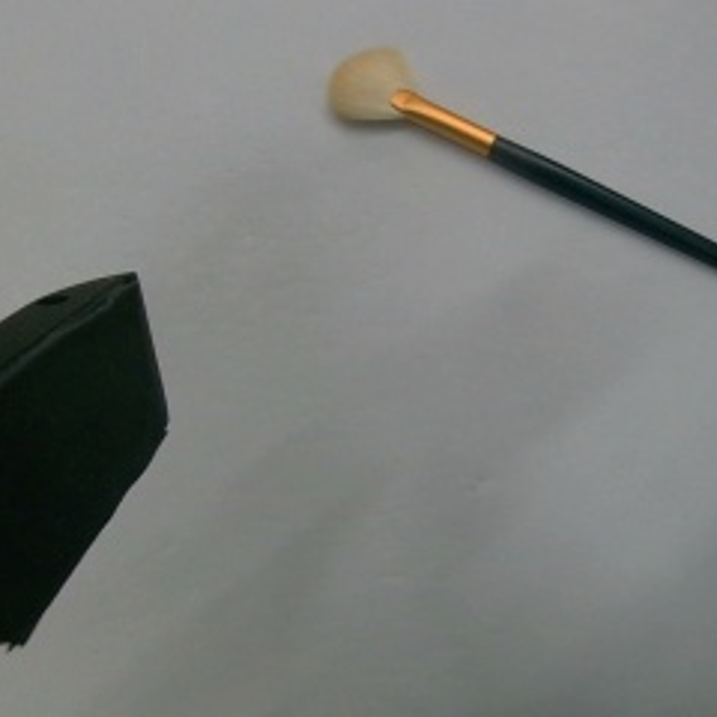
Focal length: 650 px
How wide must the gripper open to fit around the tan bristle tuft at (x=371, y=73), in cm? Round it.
I'd put it at 3 cm.
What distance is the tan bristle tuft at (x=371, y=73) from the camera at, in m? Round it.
Maybe 0.21 m.
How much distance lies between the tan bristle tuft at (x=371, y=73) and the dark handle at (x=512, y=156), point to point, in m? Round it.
Straight line: 0.05 m.
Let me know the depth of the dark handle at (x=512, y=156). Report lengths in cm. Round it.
Around 20 cm.
